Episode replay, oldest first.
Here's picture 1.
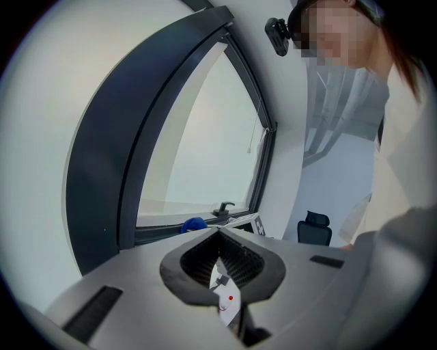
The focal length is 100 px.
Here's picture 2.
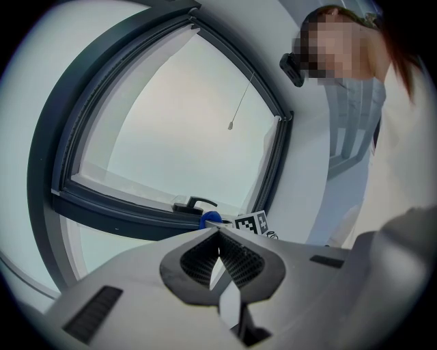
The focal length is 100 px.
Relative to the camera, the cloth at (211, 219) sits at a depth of 34 centimeters.
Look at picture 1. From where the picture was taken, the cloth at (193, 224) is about 26 centimeters away.
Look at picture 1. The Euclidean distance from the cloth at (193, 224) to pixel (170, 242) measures 20 centimeters.
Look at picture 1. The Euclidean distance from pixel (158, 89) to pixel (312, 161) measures 211 centimeters.
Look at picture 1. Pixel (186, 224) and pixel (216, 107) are 42 centimeters apart.
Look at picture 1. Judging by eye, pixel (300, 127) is 71 centimeters from the camera.
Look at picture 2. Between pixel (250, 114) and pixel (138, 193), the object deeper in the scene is pixel (250, 114).
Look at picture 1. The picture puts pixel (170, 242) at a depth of 7 centimeters.
